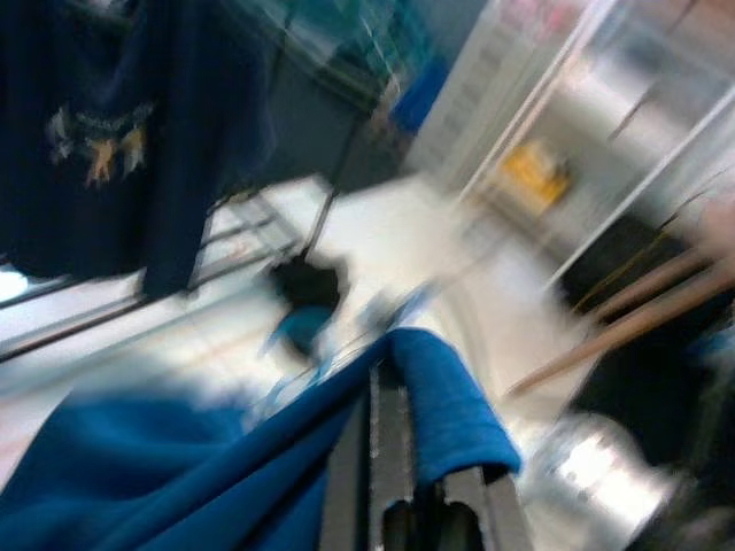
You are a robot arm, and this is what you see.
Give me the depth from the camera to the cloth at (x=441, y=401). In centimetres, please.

8.0

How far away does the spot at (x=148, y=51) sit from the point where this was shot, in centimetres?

56.7

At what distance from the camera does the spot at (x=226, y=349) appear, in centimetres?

115.8

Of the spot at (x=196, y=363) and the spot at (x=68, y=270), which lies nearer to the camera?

spot at (x=68, y=270)

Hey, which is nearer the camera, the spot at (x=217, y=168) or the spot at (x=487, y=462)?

spot at (x=487, y=462)

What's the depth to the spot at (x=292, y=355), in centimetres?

120.1

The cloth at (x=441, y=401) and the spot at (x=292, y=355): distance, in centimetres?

115.6

